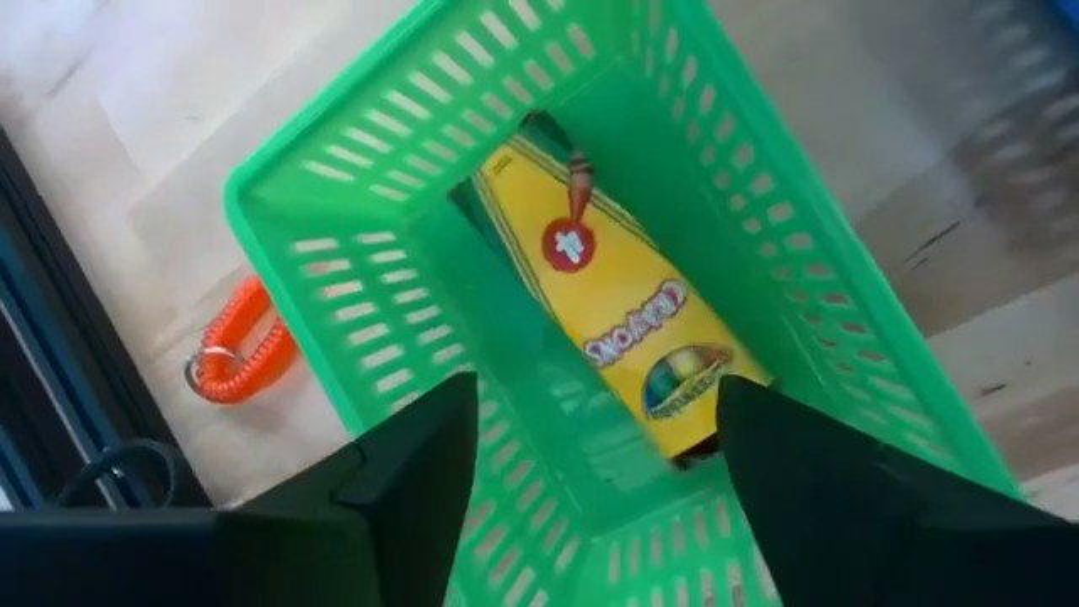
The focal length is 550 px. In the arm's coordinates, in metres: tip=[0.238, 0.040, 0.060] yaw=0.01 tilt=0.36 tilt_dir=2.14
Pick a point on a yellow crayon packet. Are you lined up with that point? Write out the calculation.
Yellow crayon packet: pixel (609, 304)
Going straight down, the gripper lands at: (609, 371)
Offset right in the picture: about -0.001 m
Offset up in the picture: about 0.018 m
Picture right, in the arm's axes = (cos(yaw), sin(yaw)) = (cos(0.01), sin(0.01)) = (1.000, 0.010)
Picture up, in the arm's axes = (-sin(yaw), cos(yaw)) = (-0.010, 1.000)
Move = offset right * picture right + offset up * picture up = -0.001 * (1.000, 0.010) + 0.018 * (-0.010, 1.000) = (-0.001, 0.018) m
Goal = tip + move = (0.238, 0.040) + (-0.001, 0.018) = (0.237, 0.058) m
Distance to move = sqrt((-0.001)^2 + 0.018^2) = 0.018 m
Lined up (within 0.02 m)? 0.018 < 0.02, so yes
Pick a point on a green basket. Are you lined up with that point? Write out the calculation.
Green basket: pixel (338, 117)
Going straight down, the gripper lands at: (609, 371)
Offset right in the picture: about -0.059 m
Offset up in the picture: about 0.062 m
Picture right, in the arm's axes = (cos(yaw), sin(yaw)) = (cos(0.01), sin(0.01)) = (1.000, 0.010)
Picture up, in the arm's axes = (-sin(yaw), cos(yaw)) = (-0.010, 1.000)
Move = offset right * picture right + offset up * picture up = -0.059 * (1.000, 0.010) + 0.062 * (-0.010, 1.000) = (-0.060, 0.061) m
Goal = tip + move = (0.238, 0.040) + (-0.060, 0.061) = (0.178, 0.101) m
Distance to move = sqrt((-0.060)^2 + 0.061^2) = 0.086 m
Lined up (within 0.02 m)? 0.086 >= 0.02, so no
